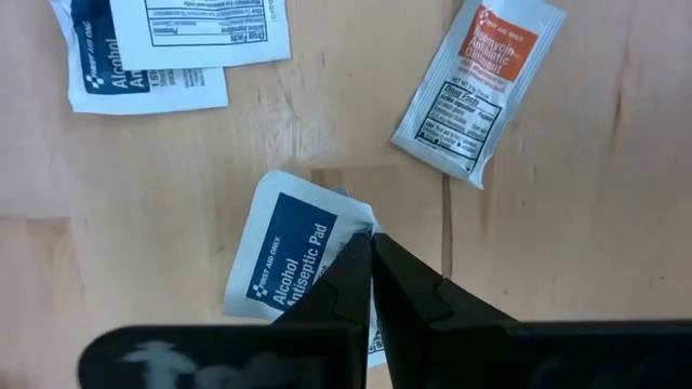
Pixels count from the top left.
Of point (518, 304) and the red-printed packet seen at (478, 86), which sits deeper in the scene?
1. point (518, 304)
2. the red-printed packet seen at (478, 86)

1.

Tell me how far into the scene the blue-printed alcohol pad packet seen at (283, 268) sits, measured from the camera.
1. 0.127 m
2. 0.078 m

1.

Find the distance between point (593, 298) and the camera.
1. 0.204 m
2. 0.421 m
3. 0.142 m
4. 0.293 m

3.

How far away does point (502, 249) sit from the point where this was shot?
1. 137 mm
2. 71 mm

1.

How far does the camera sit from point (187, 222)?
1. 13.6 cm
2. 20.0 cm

1.

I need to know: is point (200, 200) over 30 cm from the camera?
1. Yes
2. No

2.

